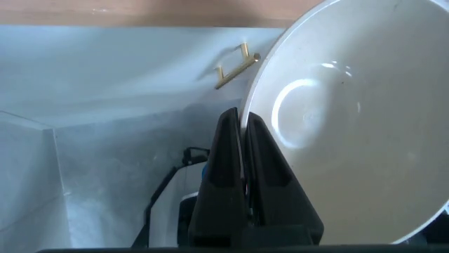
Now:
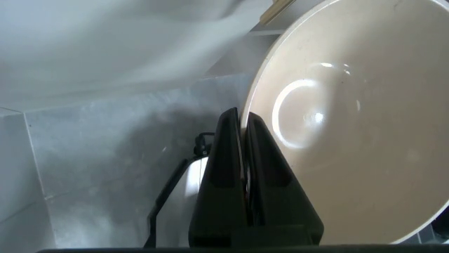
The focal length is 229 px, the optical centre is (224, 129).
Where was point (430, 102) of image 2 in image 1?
hidden
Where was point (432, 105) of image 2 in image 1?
hidden
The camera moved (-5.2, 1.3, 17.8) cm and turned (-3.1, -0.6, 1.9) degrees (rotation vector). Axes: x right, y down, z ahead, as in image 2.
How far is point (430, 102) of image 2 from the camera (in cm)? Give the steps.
In image 1: hidden, so can't triangulate
Depth by eye ≈ 14.7 cm
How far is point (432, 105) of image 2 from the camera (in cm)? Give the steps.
In image 1: hidden, so can't triangulate
Depth by eye ≈ 14.7 cm
